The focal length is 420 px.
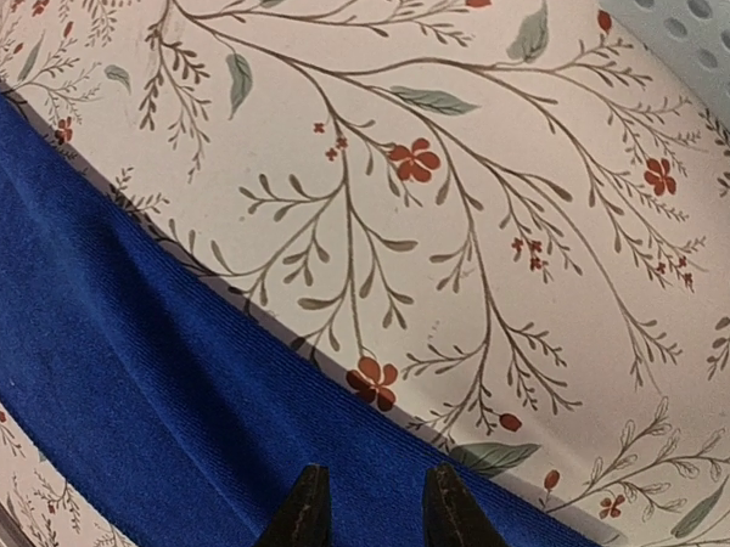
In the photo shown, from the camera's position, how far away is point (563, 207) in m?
0.13

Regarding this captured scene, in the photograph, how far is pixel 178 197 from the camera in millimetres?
144

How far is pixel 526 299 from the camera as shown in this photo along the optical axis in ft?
0.42

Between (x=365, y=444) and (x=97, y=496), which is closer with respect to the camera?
(x=365, y=444)

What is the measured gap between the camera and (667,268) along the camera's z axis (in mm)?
120

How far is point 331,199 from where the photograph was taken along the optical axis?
0.447 feet

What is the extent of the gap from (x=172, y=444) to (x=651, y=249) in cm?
19.6

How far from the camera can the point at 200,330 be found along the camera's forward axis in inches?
5.55

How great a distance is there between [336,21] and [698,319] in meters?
0.17

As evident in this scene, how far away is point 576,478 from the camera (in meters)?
0.13

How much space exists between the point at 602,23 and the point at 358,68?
0.317 feet

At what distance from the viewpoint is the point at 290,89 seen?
0.450 feet

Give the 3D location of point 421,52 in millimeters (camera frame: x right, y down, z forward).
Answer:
(20, -77, 130)

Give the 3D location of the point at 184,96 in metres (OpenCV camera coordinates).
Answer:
(-0.072, -0.070, 0.143)

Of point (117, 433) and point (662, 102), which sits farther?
point (117, 433)

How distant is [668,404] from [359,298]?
12.3 centimetres

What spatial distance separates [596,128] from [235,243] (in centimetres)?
13.4

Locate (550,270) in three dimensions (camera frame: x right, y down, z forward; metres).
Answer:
(0.061, -0.001, 0.127)

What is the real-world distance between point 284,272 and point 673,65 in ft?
0.53

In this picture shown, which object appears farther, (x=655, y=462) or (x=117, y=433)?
(x=117, y=433)

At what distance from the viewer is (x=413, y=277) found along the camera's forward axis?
0.438 ft
